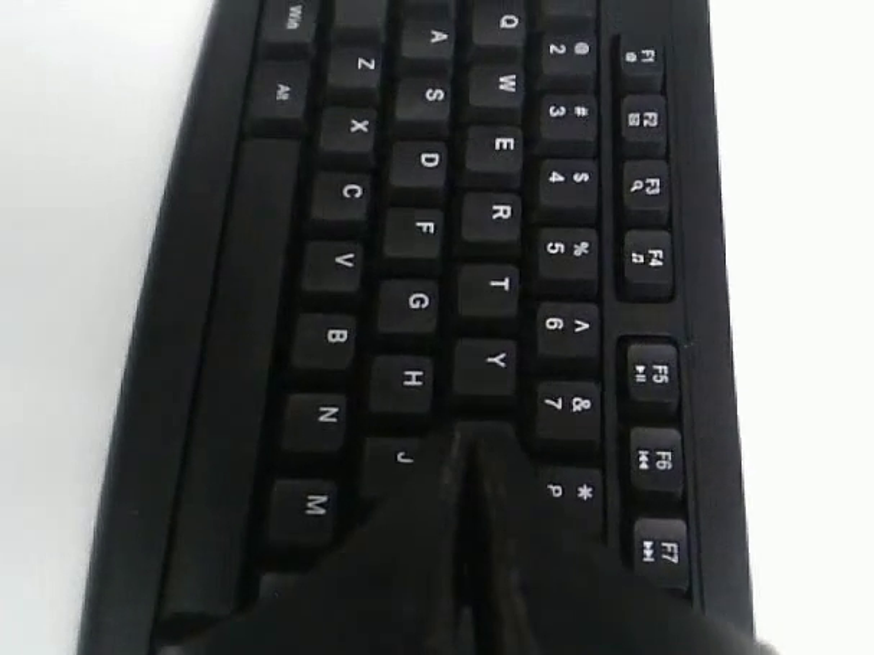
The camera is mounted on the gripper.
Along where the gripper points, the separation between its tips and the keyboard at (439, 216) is 0.073 m.
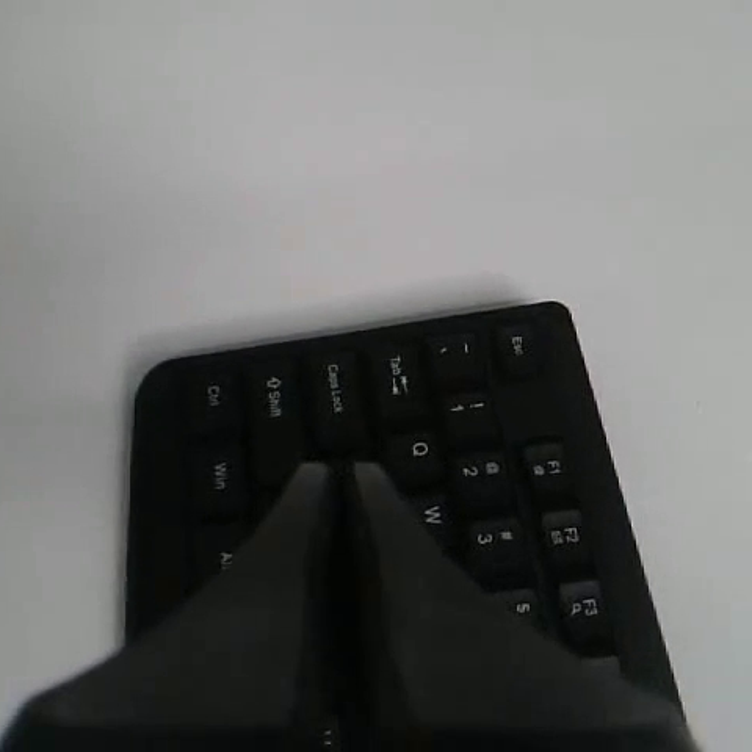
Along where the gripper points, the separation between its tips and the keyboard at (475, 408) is 0.107 m.
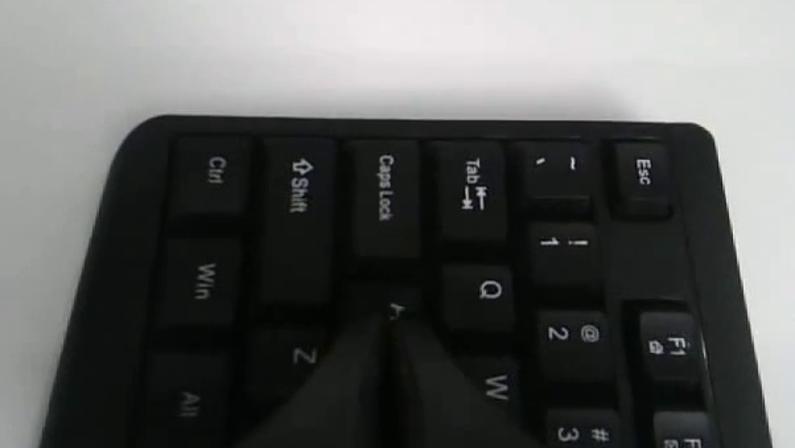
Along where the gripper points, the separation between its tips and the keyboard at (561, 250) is 0.025 m.
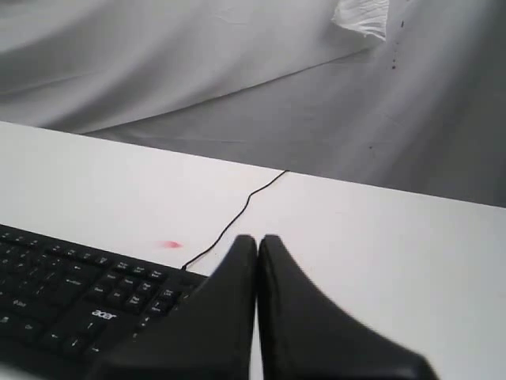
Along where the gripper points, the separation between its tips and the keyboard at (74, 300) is 0.204 m.
